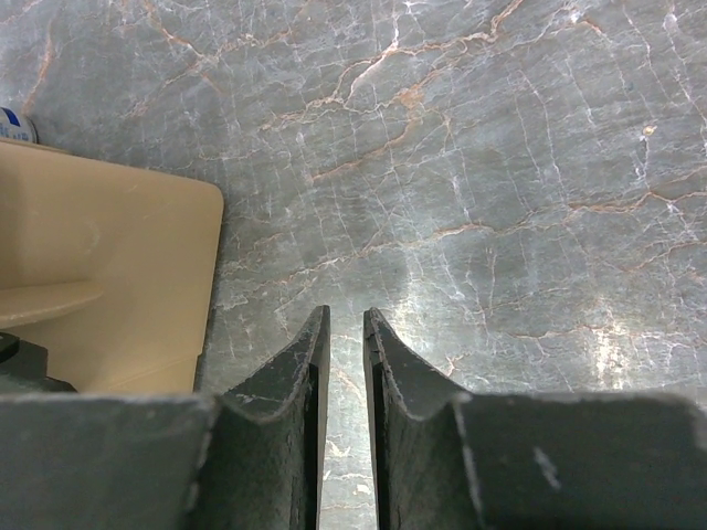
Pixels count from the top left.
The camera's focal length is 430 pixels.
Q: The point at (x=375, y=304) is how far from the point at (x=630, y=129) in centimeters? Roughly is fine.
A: ~14cm.
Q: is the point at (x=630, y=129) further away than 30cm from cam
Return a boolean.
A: False
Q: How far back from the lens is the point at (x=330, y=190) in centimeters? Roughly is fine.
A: ~24cm.
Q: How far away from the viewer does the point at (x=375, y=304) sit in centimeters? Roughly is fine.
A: ~23cm.
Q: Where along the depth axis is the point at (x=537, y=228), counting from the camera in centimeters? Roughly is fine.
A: ~20cm.
